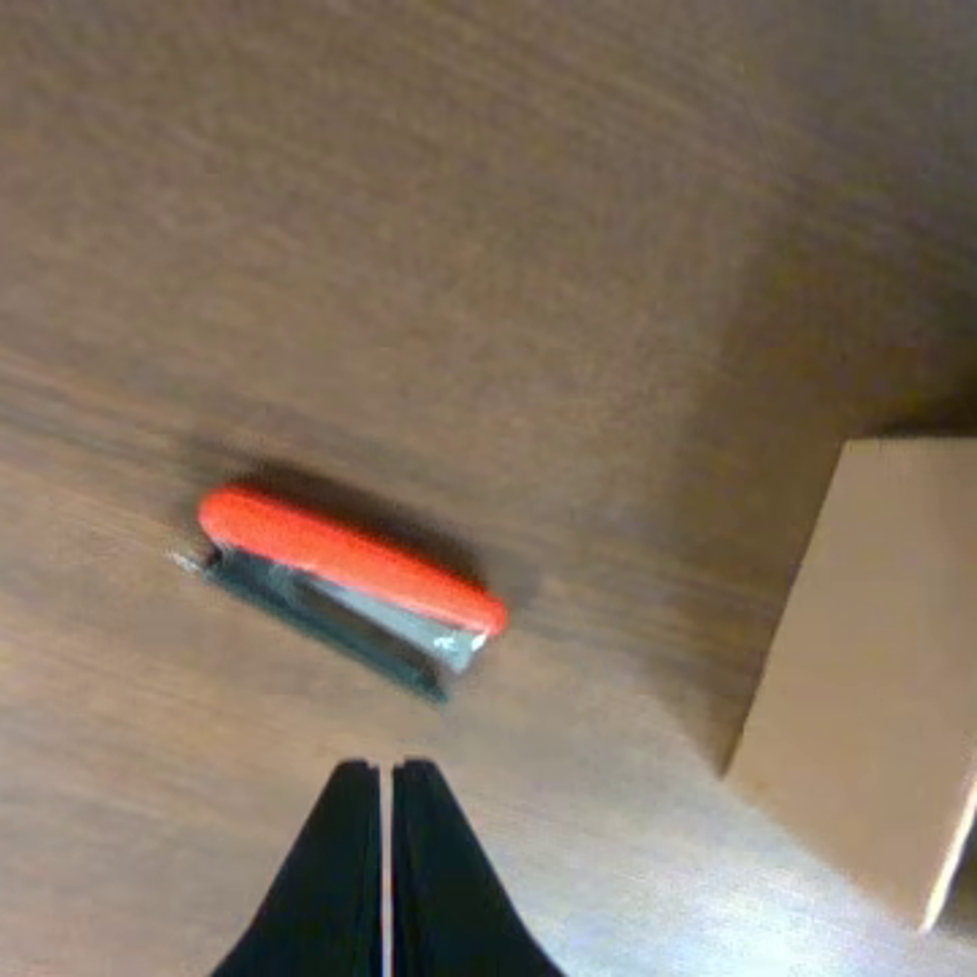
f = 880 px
[INFO] required lateral move for the box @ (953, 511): right
[INFO] remaining gripper advance to the box: 15.7 cm
